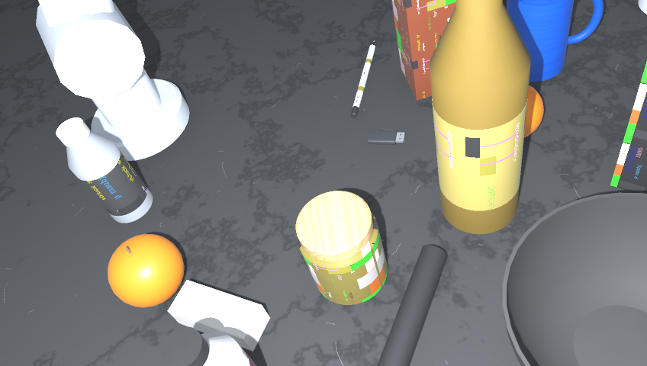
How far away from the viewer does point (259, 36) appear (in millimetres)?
841

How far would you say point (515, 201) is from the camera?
53.0 centimetres

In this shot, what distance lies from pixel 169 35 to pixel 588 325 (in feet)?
2.417

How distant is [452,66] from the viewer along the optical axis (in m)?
0.406

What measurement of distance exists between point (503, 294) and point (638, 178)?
21.5cm

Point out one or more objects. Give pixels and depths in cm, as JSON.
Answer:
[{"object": "pen", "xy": [362, 81], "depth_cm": 71.4}, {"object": "block", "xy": [220, 313], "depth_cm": 51.9}, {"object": "bottle", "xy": [104, 171], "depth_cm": 59.5}, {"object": "jar", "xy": [342, 247], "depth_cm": 45.7}]

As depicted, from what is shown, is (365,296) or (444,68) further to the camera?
(365,296)

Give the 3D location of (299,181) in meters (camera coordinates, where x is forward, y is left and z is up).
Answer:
(0.641, 0.028, 0.002)

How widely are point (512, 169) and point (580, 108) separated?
19.7 centimetres

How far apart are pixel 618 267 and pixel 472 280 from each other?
12.3 cm

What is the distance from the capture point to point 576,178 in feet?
1.847

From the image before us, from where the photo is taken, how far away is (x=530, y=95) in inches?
22.55

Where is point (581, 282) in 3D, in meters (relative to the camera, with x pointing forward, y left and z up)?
(0.478, -0.224, -0.086)

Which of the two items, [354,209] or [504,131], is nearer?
[504,131]

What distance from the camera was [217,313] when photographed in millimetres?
519

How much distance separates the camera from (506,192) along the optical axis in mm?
502

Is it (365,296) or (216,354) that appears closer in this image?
(216,354)

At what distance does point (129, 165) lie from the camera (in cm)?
63.0
